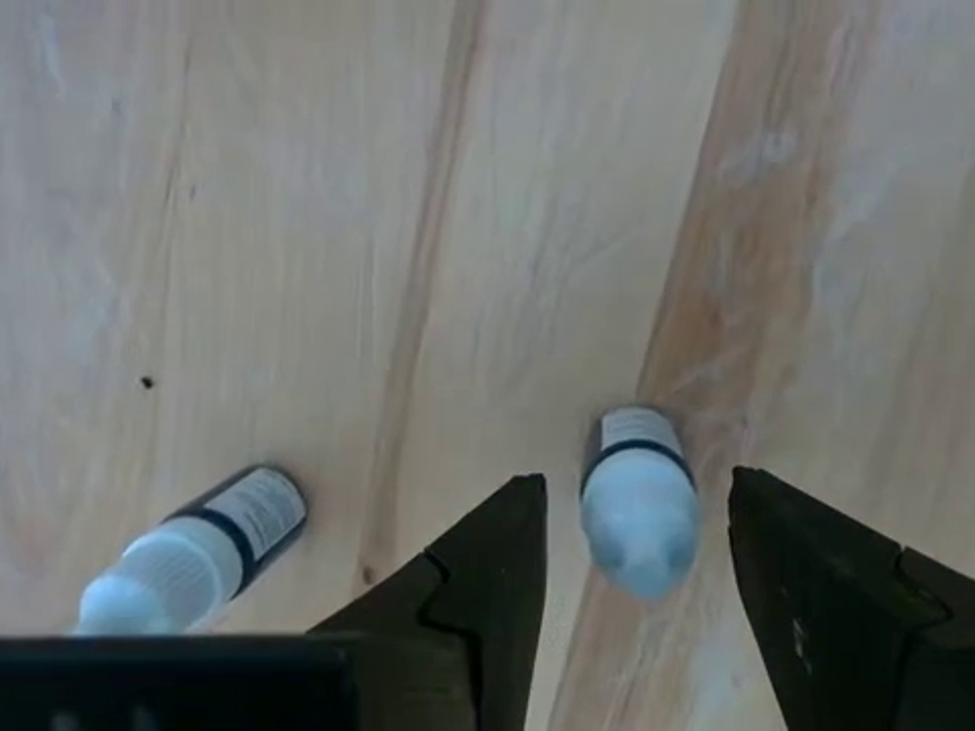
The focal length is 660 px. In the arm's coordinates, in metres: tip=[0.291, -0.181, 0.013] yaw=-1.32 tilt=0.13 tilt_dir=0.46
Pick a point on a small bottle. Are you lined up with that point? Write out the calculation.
Small bottle: at (193, 561)
Where the gripper would land: (633, 487)
Gap right in the image ≈ -0.069 m
Gap up in the image ≈ -0.009 m
Image right, in the arm's axes = (cos(yaw), sin(yaw)) = (cos(-1.32), sin(-1.32)) = (0.248, -0.969)
Image up, in the arm's axes = (-sin(yaw), cos(yaw)) = (0.969, 0.248)
Move = gap right × image right + gap up × image up = -0.069 × (0.248, -0.969) + (-0.009) × (0.969, 0.248) = (-0.026, 0.065) m
Goal = tip + move = (0.291, -0.181) + (-0.026, 0.065) = (0.265, -0.116) m
Length of the move = √((-0.026)² + 0.065²) = 0.070 m
Lined up (within 0.02 m)? 0.070 ≥ 0.02, so no
